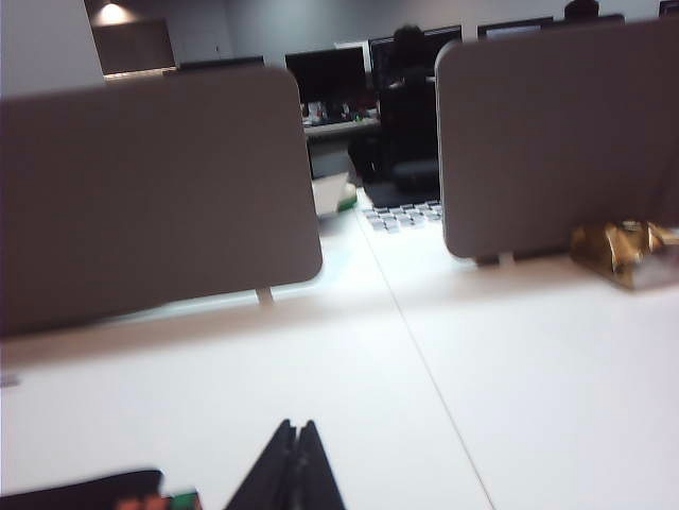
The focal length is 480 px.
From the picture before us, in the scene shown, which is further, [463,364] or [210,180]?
[210,180]

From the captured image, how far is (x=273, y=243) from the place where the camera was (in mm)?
738

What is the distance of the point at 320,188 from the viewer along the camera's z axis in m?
1.224

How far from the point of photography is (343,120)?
381.1 centimetres

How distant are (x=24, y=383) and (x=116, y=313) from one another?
182mm

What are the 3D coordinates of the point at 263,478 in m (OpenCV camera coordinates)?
(-0.014, 0.037, 0.081)

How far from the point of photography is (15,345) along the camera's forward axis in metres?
0.734

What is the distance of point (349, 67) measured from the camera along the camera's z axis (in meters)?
3.854

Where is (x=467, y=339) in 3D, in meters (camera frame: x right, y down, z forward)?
(0.152, 0.107, 0.602)

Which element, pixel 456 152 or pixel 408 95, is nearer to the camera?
pixel 456 152

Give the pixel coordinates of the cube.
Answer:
(160, 499)

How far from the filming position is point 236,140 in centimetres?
67.7

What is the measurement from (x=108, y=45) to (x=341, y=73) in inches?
113.34

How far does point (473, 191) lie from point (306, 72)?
337.4cm

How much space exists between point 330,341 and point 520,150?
1.313 feet

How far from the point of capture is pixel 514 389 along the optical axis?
499 millimetres

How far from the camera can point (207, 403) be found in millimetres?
540

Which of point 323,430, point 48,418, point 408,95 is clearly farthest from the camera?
point 408,95
